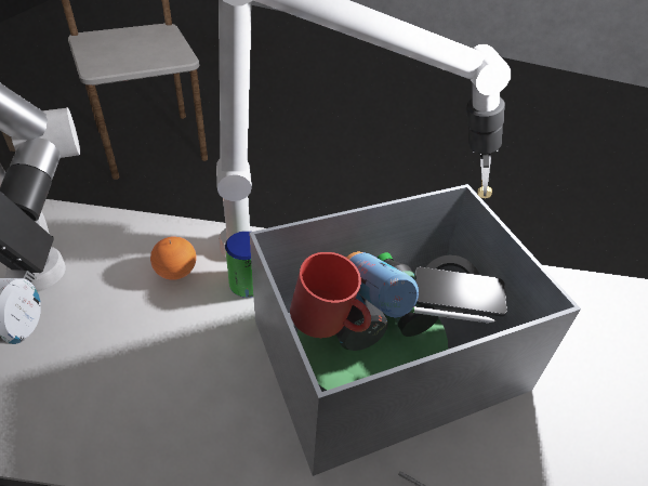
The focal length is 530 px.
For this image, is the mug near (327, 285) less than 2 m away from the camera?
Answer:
yes
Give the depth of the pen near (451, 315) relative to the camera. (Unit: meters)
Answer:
0.815
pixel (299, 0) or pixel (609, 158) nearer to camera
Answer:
pixel (299, 0)
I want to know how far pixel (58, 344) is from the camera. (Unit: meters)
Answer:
0.925
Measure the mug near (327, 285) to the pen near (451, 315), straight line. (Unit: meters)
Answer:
0.198
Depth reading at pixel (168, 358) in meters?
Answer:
0.914
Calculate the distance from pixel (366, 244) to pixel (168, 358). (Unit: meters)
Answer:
0.389
